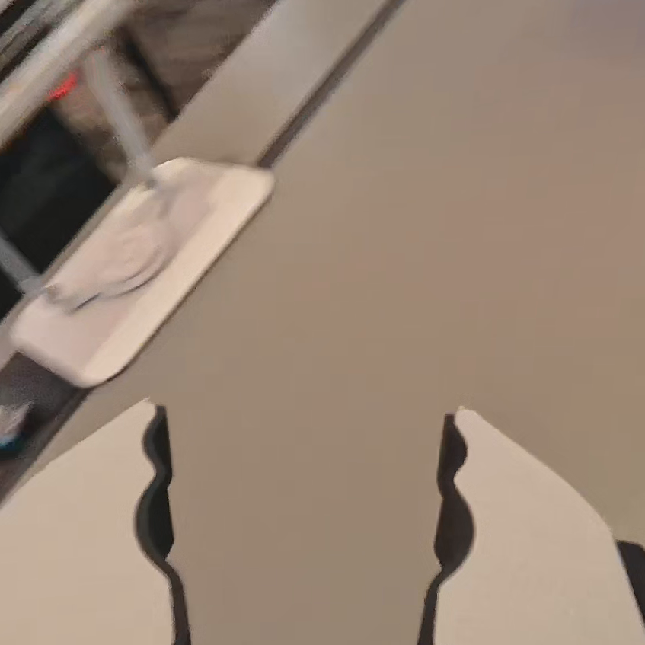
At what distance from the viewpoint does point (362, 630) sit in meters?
0.262

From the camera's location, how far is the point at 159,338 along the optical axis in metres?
0.465

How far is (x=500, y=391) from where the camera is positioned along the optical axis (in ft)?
1.050

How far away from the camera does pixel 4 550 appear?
8.0cm

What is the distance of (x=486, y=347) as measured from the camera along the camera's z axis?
343mm

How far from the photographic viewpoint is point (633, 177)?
38.3 centimetres

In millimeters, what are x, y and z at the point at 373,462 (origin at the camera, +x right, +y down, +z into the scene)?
(27, 78, 321)

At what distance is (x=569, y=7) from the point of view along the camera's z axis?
0.521m

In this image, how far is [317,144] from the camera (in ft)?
1.785

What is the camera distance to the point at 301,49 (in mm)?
665
